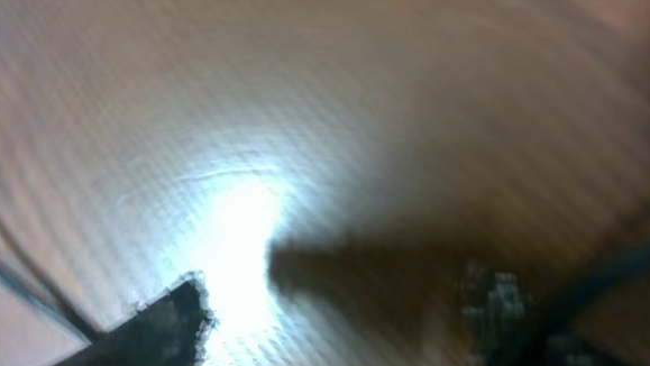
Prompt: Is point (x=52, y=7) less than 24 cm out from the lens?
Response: yes

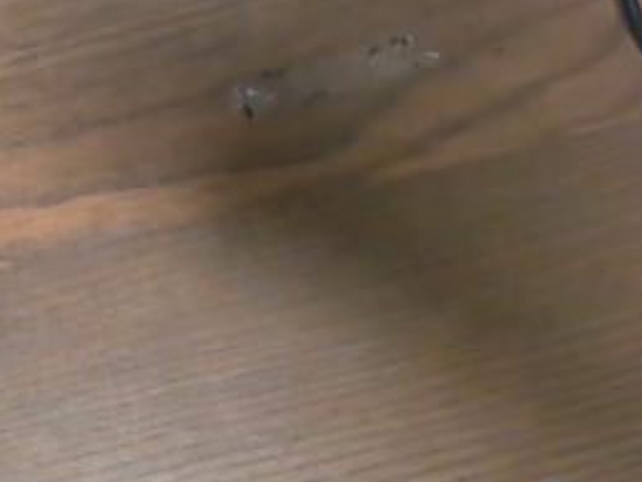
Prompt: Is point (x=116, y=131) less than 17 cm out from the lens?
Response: no

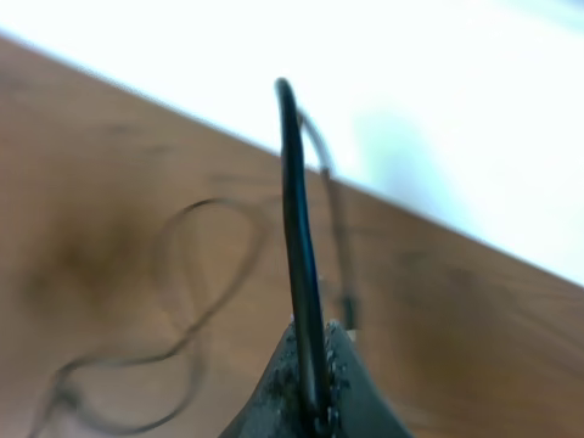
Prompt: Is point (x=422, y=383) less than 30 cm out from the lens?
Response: no

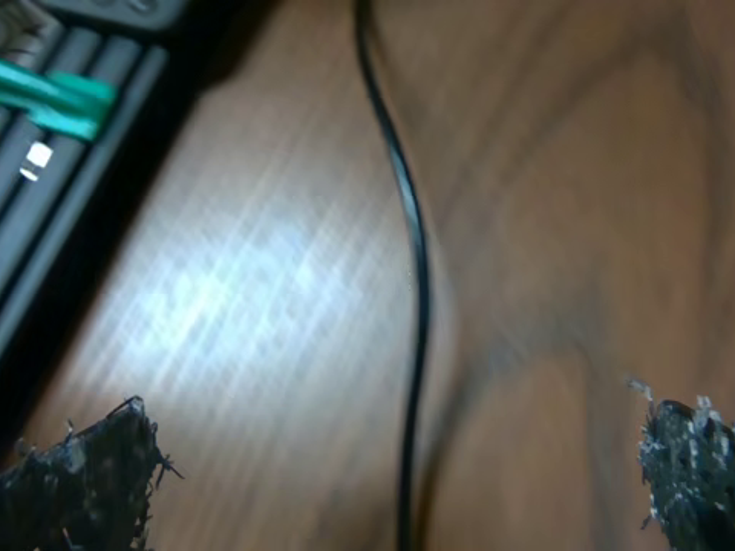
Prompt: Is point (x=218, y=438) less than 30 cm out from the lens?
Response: yes

